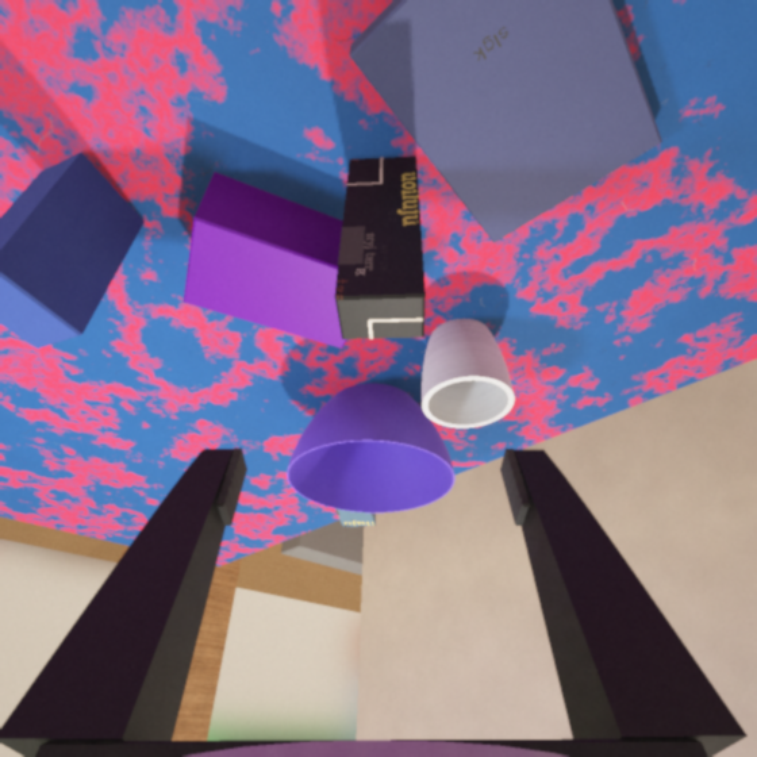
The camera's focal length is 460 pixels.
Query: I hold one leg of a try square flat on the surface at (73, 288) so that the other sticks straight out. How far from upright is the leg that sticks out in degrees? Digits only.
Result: 90
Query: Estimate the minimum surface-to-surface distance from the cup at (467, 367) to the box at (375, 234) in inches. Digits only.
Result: 3
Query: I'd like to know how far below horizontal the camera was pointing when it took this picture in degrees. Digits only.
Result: 37
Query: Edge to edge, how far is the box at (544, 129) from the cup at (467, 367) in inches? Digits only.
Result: 2
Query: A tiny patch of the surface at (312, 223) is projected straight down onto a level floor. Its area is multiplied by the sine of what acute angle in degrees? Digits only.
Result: 0
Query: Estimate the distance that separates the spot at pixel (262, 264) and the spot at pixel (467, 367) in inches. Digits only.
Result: 4
